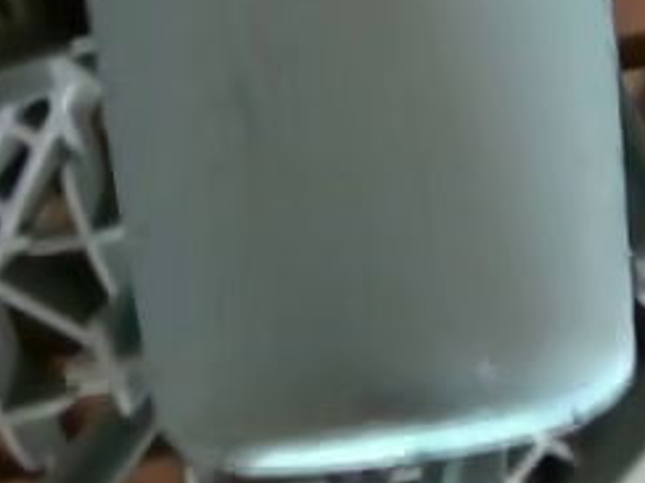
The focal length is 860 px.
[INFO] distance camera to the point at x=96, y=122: 19.1 cm.
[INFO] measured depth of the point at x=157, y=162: 9.9 cm.
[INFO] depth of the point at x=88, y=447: 17.0 cm.
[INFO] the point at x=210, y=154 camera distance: 9.4 cm.
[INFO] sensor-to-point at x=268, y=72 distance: 9.0 cm.
